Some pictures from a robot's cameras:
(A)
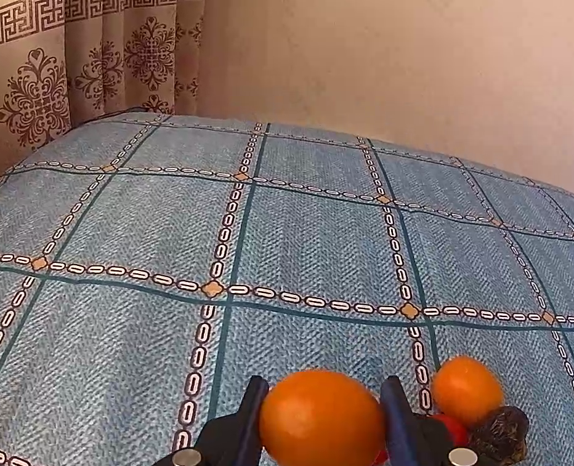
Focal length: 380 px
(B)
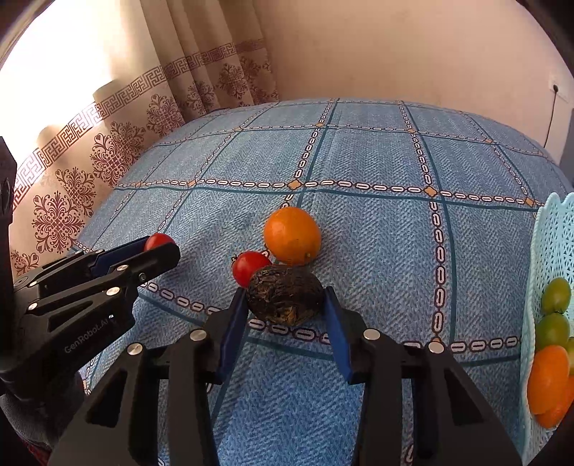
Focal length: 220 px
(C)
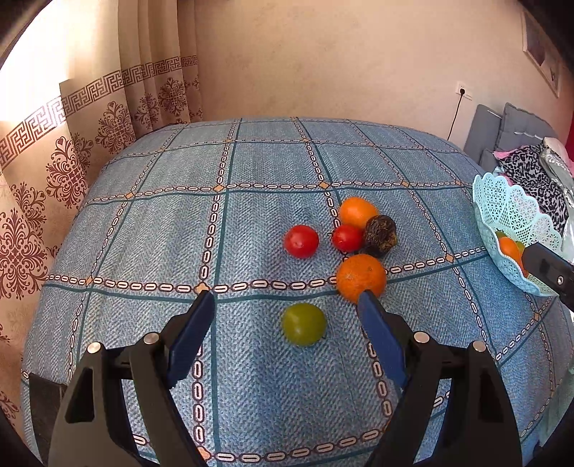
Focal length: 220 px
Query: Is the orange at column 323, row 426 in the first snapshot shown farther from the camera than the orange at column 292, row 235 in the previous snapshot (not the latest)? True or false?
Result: false
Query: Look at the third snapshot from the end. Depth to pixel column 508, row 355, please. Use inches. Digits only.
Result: 8.5
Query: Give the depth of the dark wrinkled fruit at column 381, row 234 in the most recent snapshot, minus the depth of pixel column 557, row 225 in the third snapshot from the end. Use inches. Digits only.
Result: -7.4
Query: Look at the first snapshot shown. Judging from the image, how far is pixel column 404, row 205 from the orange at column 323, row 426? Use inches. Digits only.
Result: 11.1
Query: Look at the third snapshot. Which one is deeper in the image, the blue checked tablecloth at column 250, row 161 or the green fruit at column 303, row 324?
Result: blue checked tablecloth
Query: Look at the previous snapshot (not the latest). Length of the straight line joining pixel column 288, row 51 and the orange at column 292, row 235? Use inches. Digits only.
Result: 41.3
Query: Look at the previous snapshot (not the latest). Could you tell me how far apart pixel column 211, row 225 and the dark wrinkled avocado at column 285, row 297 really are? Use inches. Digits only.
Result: 4.6
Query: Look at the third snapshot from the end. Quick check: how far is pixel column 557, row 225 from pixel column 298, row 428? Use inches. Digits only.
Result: 16.7
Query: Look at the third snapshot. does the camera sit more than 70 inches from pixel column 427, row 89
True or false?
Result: false
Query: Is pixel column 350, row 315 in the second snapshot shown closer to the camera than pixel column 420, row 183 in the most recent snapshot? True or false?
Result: true
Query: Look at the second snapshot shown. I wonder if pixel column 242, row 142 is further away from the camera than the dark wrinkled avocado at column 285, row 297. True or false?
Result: true
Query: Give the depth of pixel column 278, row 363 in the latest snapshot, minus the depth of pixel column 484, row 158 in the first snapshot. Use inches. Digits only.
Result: -37.7
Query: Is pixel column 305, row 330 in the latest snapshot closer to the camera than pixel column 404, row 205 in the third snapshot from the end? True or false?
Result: true
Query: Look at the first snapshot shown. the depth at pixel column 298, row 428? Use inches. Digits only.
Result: 3.5
